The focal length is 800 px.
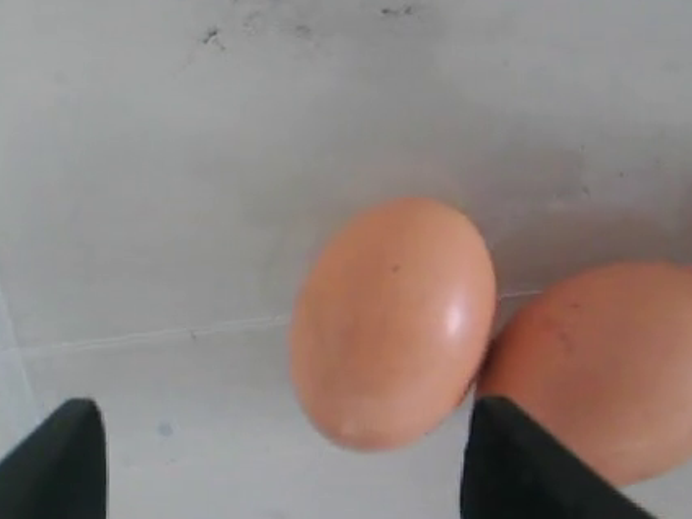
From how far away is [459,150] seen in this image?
7.62 inches

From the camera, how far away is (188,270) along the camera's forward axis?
21.0 cm

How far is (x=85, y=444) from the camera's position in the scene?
4.21 inches

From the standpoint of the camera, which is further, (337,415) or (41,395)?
(41,395)

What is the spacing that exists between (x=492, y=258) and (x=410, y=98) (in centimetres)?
4.5

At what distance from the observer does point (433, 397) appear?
164 mm

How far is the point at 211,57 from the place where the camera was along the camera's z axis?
0.629 feet

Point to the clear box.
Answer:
(95, 162)

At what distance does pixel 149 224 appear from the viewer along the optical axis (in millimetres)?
207

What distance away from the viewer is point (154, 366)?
0.721 ft

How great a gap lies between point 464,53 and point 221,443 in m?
0.123

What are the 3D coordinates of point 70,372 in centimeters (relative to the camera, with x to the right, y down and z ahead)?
(-7.7, 3.2, 22.3)

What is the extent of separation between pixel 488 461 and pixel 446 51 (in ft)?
0.357

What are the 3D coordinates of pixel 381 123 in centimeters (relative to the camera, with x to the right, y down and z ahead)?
(0.8, -3.3, 19.3)

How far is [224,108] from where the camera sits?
7.69 inches

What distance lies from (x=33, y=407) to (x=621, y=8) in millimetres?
185

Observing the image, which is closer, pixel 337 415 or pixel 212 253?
pixel 337 415
